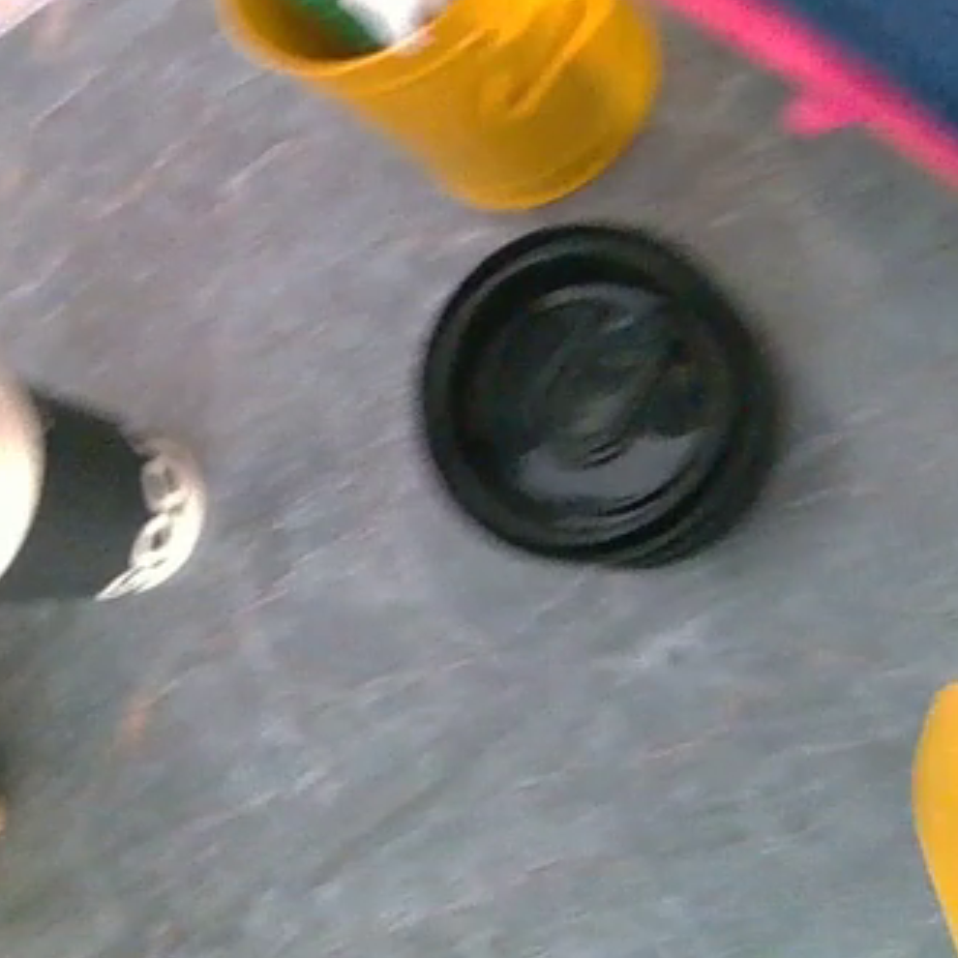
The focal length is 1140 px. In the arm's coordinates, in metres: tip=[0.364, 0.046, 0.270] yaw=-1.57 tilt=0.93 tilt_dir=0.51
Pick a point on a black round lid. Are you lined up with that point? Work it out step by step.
Black round lid: pixel (602, 404)
Where the gripper would land if lowered straight down: (899, 696)
Gap right in the picture ≈ -0.056 m
Gap up in the picture ≈ 0.075 m
Picture right, in the arm's axes = (cos(yaw), sin(yaw)) = (cos(-1.57), sin(-1.57)) = (0.001, -1.000)
Picture up, in the arm's axes = (-sin(yaw), cos(yaw)) = (1.000, 0.001)
Move = gap right * picture right + gap up * picture up = -0.056 * (0.001, -1.000) + 0.075 * (1.000, 0.001) = (0.075, 0.056) m
Goal = tip + move = (0.364, 0.046) + (0.075, 0.056) = (0.439, 0.102) m
Distance to move = sqrt(0.075^2 + 0.056^2) = 0.094 m
Lined up (within 0.02 m)? 0.094 >= 0.02, so no
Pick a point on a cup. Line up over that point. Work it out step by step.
Cup: pixel (523, 88)
Where the gripper would land if lowered straight down: (899, 696)
Gap right in the picture ≈ -0.064 m
Gap up in the picture ≈ 0.162 m
Picture right, in the arm's axes = (cos(yaw), sin(yaw)) = (cos(-1.57), sin(-1.57)) = (0.001, -1.000)
Picture up, in the arm's axes = (-sin(yaw), cos(yaw)) = (1.000, 0.001)
Move = gap right * picture right + gap up * picture up = -0.064 * (0.001, -1.000) + 0.162 * (1.000, 0.001) = (0.162, 0.064) m
Goal = tip + move = (0.364, 0.046) + (0.162, 0.064) = (0.526, 0.110) m
Distance to move = sqrt(0.162^2 + 0.064^2) = 0.174 m
Already lined up (within 0.02 m)? 0.174 >= 0.02, so no
